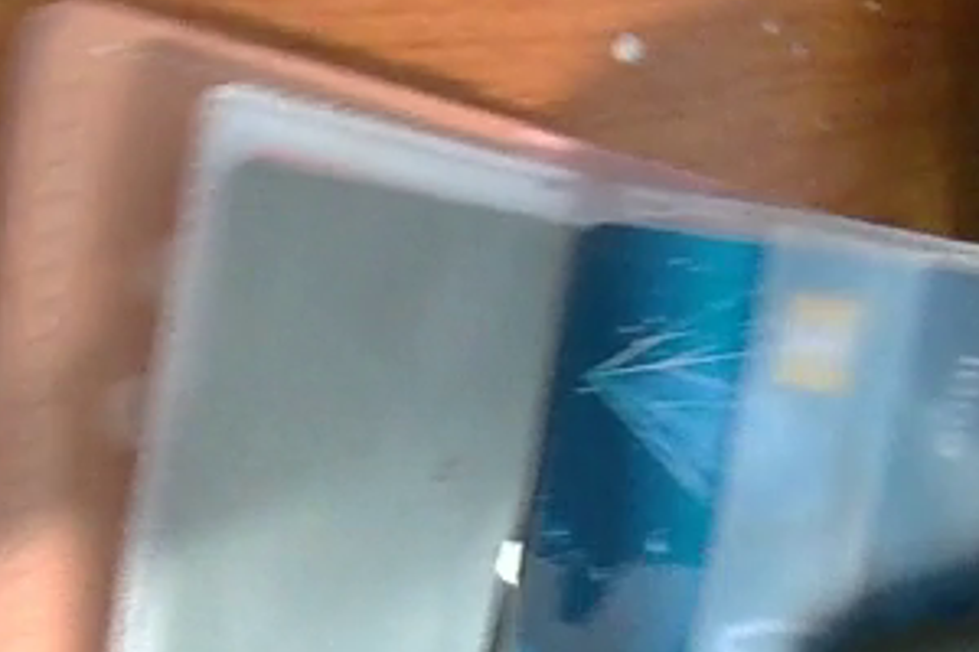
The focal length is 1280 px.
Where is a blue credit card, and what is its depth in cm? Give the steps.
Location: (804, 438)
Opposite edges: (531, 526), (964, 606)
Span in pixels = √((964 - 531)² + (606 - 526)²) = 440 px
Actual span ≈ 5.1 cm
Distance = focal length · actual span / span in pixels = 1280 · 5.1 / 440 = 14.8 cm
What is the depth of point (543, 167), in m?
0.137
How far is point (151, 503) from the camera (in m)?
0.116
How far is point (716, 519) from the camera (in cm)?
14.7
